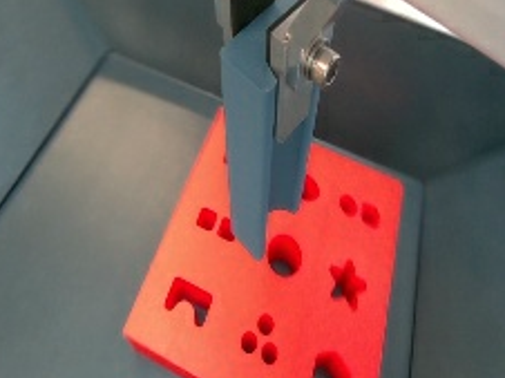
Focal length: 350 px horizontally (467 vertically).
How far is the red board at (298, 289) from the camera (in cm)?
33.7
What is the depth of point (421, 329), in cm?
37.4
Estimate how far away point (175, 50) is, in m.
0.499
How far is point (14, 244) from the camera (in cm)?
40.3
